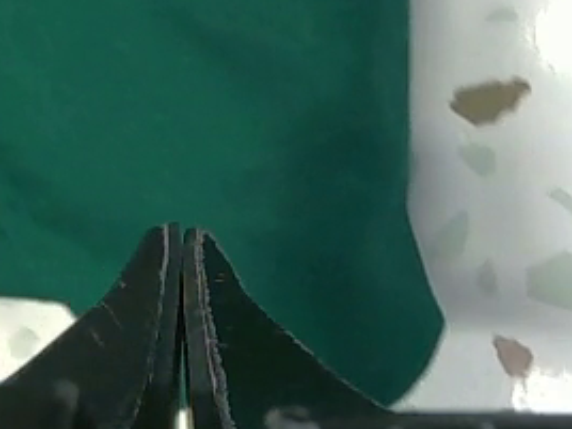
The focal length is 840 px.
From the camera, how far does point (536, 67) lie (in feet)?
0.702

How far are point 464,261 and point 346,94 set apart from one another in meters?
0.066

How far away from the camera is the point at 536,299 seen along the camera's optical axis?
0.220m

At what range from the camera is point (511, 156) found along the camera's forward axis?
0.717 ft

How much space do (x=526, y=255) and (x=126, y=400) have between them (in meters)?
0.161

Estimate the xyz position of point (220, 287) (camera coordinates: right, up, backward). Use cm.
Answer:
(-0.9, -1.0, -11.4)

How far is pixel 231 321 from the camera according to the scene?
10.1cm

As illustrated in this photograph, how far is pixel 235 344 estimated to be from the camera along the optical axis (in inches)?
3.68

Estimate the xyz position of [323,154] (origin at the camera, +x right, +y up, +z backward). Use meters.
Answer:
(0.008, 0.013, -0.182)

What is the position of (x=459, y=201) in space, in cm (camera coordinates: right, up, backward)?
(4.5, 0.4, -22.5)

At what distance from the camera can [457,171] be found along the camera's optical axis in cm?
22.5

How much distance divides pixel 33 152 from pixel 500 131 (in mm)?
121

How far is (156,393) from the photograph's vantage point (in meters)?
0.081

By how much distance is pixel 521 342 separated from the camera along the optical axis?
222 mm

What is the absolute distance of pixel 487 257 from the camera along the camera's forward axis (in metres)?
0.224
